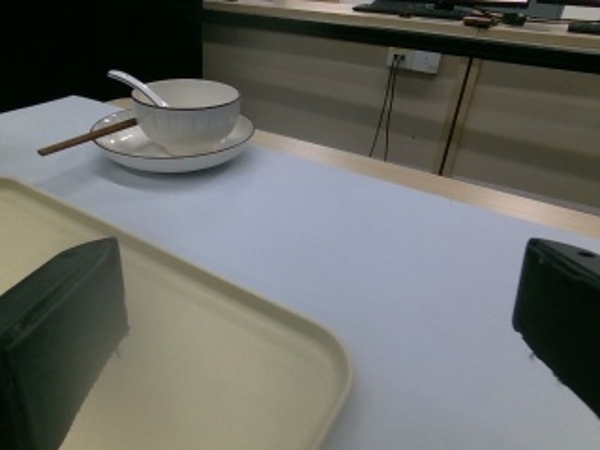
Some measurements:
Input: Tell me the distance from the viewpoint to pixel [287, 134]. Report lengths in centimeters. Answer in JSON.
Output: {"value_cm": 171}
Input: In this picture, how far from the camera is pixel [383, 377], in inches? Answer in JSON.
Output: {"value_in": 9}
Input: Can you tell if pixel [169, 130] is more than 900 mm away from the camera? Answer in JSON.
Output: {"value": false}
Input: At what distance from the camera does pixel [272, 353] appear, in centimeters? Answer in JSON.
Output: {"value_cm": 23}
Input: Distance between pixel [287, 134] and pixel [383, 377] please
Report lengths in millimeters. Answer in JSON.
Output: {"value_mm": 1556}
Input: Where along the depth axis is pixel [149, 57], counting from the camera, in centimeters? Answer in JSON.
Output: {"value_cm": 113}
